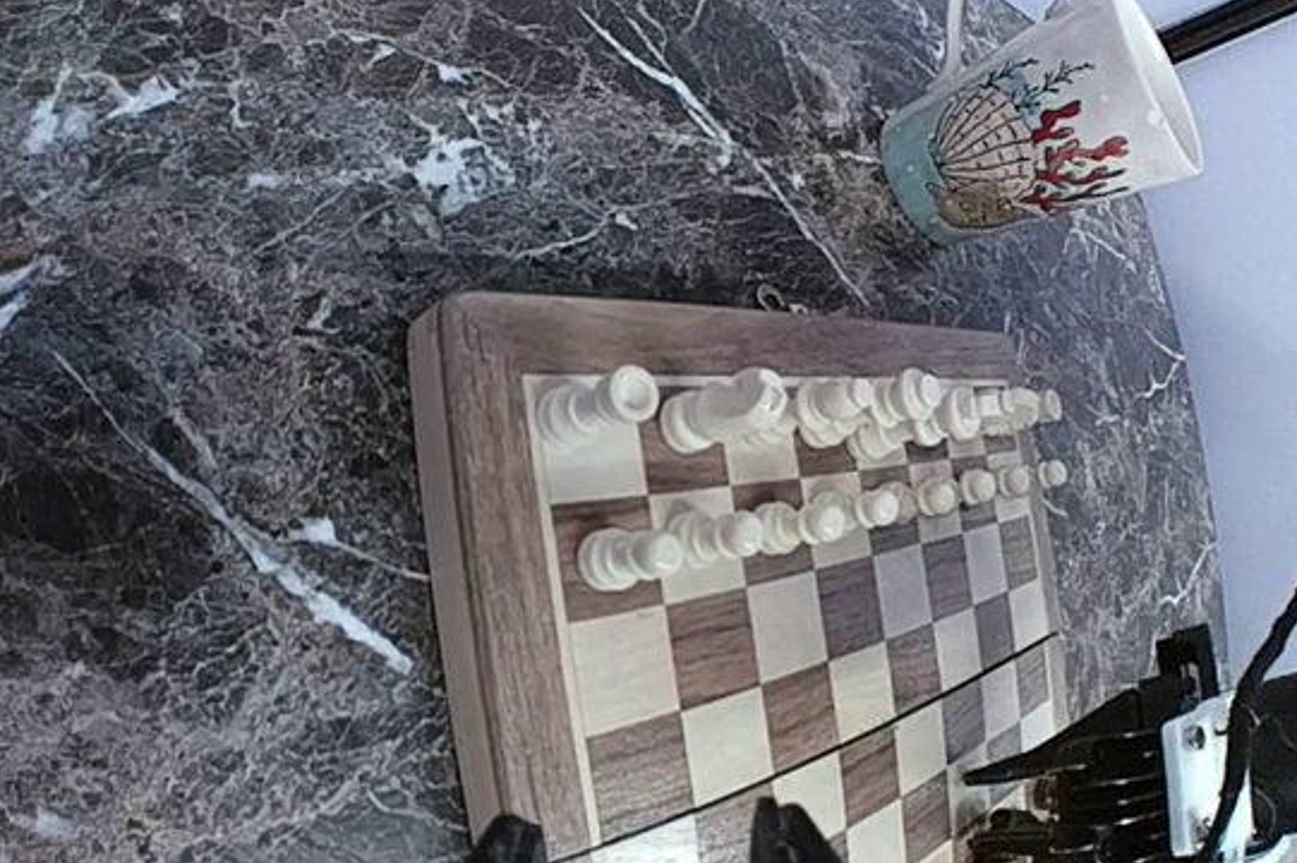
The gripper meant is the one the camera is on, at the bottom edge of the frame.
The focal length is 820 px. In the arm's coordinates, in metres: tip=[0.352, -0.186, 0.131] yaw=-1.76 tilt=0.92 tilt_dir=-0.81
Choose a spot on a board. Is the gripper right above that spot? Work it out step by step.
Board: at (617, 715)
Going straight down, the gripper lands at: (355, 740)
Error right in the picture ≈ 0.060 m
Error up in the picture ≈ 0.007 m
Picture right, in the arm's axes = (cos(yaw), sin(yaw)) = (cos(-1.76), sin(-1.76)) = (-0.188, -0.982)
Picture up, in the arm's axes = (-sin(yaw), cos(yaw)) = (0.982, -0.188)
Move = error right * picture right + error up * picture up = 0.060 * (-0.188, -0.982) + 0.007 * (0.982, -0.188) = (-0.004, -0.060) m
Target = tip + move = (0.352, -0.186) + (-0.004, -0.060) = (0.348, -0.246) m
Distance to move = sqrt((-0.004)^2 + (-0.060)^2) = 0.060 m
Lined up (within 0.02 m)? 0.060 >= 0.02, so no
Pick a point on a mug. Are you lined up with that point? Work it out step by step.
Mug: at (1070, 118)
Going straight down, the gripper lands at: (355, 740)
Error right in the picture ≈ 0.232 m
Error up in the picture ≈ 0.221 m
Picture right, in the arm's axes = (cos(yaw), sin(yaw)) = (cos(-1.76), sin(-1.76)) = (-0.188, -0.982)
Picture up, in the arm's axes = (-sin(yaw), cos(yaw)) = (0.982, -0.188)
Move = error right * picture right + error up * picture up = 0.232 * (-0.188, -0.982) + 0.221 * (0.982, -0.188) = (0.173, -0.269) m
Target = tip + move = (0.352, -0.186) + (0.173, -0.269) = (0.525, -0.455) m
Distance to move = sqrt(0.173^2 + (-0.269)^2) = 0.320 m
Lined up (within 0.02 m)? 0.320 >= 0.02, so no
